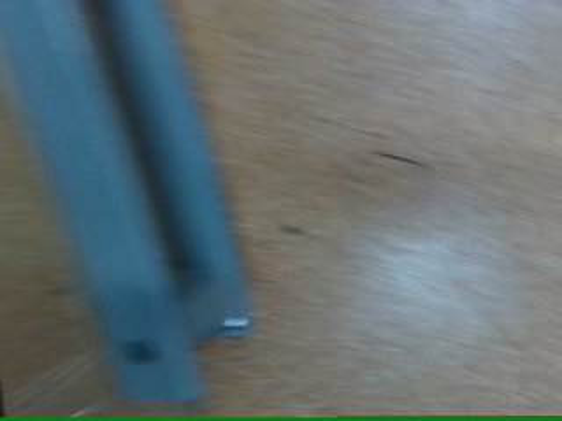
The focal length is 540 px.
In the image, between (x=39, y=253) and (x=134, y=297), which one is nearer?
(x=134, y=297)

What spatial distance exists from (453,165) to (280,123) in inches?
2.25

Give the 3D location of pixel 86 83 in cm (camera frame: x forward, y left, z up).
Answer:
(12.8, 4.8, 3.0)

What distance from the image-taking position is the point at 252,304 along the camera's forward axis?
196 mm

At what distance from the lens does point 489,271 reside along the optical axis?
0.17m

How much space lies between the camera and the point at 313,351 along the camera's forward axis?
196 millimetres

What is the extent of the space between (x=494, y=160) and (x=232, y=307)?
0.310 ft

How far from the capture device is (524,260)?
0.566 feet

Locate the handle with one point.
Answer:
(150, 193)

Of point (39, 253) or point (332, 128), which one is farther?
point (39, 253)

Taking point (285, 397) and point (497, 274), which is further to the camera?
point (285, 397)

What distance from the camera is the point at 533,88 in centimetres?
15.9

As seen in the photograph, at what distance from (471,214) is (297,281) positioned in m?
0.06

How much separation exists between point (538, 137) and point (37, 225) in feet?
0.58

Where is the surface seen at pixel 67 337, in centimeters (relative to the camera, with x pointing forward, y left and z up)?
(21.7, 8.9, -5.1)

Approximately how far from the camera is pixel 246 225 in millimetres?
189

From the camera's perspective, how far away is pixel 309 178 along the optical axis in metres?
0.18

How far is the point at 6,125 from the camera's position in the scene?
0.642ft
